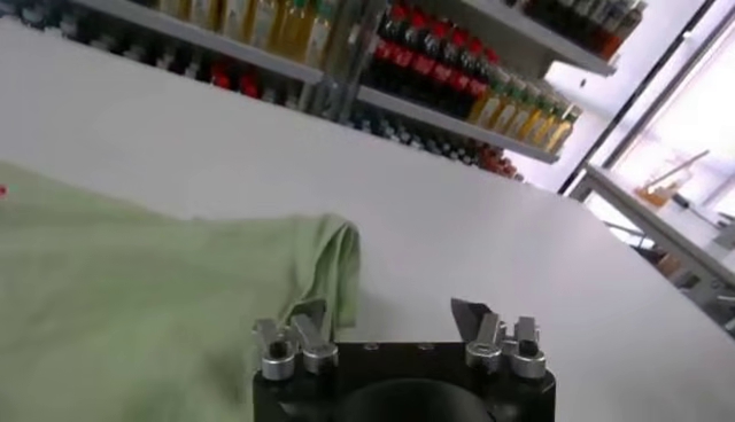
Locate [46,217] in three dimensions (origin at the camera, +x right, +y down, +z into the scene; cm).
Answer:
(-22.9, 0.2, 26.4)

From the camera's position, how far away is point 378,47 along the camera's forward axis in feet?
3.512

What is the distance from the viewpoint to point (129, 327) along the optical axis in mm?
218

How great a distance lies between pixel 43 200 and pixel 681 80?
2836 mm

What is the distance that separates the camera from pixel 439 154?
1417 mm

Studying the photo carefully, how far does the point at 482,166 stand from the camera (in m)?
1.493

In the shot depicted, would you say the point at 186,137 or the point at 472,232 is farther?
the point at 472,232

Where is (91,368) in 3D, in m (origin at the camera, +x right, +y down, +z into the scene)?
(-0.148, 0.081, 0.197)

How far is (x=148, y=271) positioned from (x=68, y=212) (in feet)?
0.270

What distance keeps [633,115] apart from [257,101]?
2419 mm

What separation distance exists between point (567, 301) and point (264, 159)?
42.8cm

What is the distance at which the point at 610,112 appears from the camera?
2054mm

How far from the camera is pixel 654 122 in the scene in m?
2.263

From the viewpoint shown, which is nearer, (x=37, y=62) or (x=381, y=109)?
(x=37, y=62)

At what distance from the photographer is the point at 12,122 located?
0.326 metres

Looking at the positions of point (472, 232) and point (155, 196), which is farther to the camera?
point (472, 232)

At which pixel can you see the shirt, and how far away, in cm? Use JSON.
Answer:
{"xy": [138, 310], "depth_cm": 22.9}

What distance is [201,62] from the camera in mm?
1132
